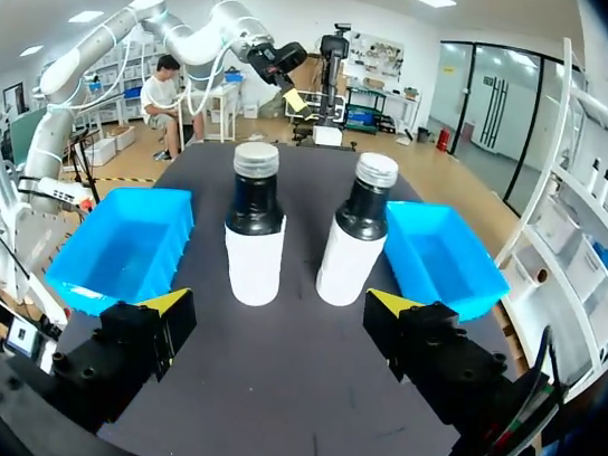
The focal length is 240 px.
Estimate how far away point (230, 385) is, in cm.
19.9
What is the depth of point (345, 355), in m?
0.240
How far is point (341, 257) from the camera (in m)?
0.256
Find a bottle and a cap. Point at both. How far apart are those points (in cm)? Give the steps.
Bottle: at (359, 229), depth ≈ 23.1 cm
Cap: at (254, 157), depth ≈ 19.1 cm
Difference in the image plane ≈ 11.8 cm
Depth difference = 23.1 - 19.1 = 4.0 cm
Distance = √(difference in the image plane² + depth difference²) = √(11.8² + 4.0²) = 12.5 cm
